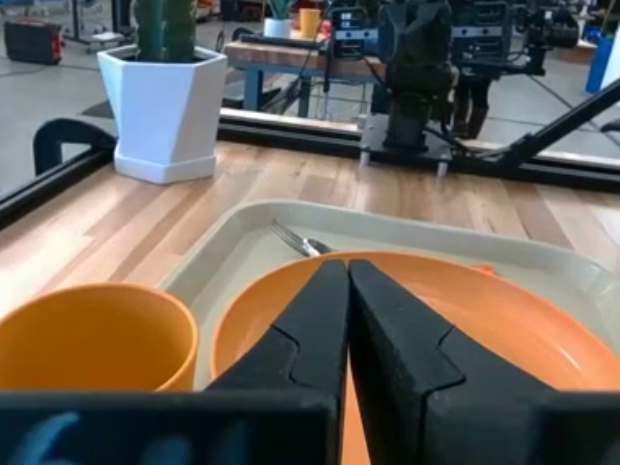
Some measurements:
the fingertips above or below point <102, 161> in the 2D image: below
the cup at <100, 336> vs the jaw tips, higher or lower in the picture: lower
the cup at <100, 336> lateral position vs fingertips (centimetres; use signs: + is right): -10
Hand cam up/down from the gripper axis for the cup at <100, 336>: down
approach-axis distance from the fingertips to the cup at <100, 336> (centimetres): 9
